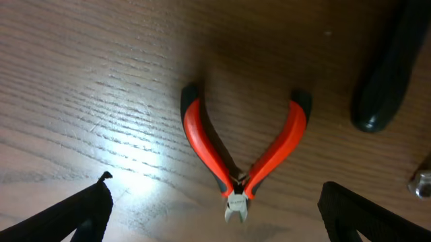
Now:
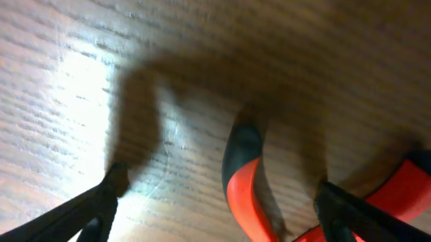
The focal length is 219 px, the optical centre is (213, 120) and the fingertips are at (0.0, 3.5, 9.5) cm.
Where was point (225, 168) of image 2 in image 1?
[181, 111]
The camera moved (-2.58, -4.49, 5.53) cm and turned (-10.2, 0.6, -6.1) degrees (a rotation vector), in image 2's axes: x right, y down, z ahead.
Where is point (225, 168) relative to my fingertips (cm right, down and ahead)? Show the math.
Same point in image 1: (181, 111)
Lens distortion: small
Corrected for the turn = (181, 111) rotated by (10.2, -0.6, 6.1) degrees = (181, 68)
Disparity in y = 68 − 168 = -100 px
Pixels from centre = 68 − 120 = -52 px
Depth = (focal length × move down − pixels from centre × move ahead) / disparity = (219 × (-4.49) − (-52) × 5.53) / (-100) = (-983.31 − (-287.56)) / (-100) = -695.75 / (-100) = 7.0 cm
Right of the camera = (x − centre x) × depth / focal length = (225 − 213) × 7.0 / 219 = 0.4 cm
Down from the camera = (y − centre y) × depth / focal length = (168 − 120) × 7.0 / 219 = 1.5 cm
From the fingertips = (right, down, depth) − fingertips = (0.4, 1.5, 7.0) − (0.0, 3.5, 9.5) = (0.4, -2.0, -2.5) cm
Would closing now pinch that exact spot? no
